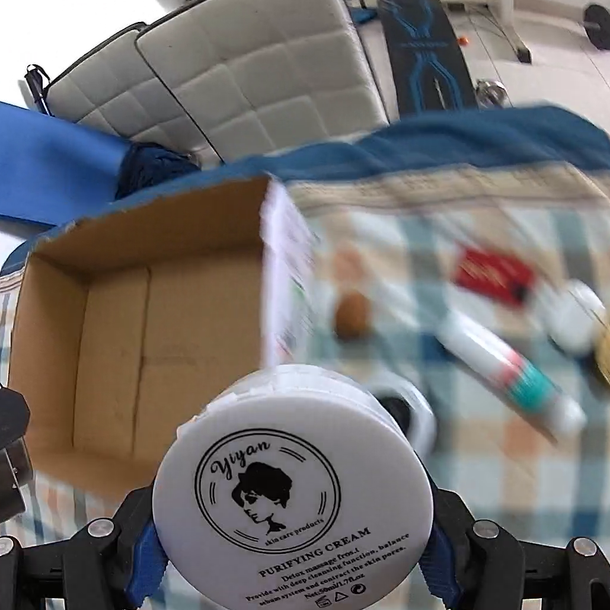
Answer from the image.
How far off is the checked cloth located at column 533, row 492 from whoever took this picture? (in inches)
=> roughly 8.6 in
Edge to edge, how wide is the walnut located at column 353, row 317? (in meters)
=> roughly 0.030 m
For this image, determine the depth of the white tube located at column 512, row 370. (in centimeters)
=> roughly 22.8 cm
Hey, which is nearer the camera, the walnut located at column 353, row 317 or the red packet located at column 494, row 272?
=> the red packet
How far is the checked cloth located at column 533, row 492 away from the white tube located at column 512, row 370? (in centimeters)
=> roughly 9.6 cm
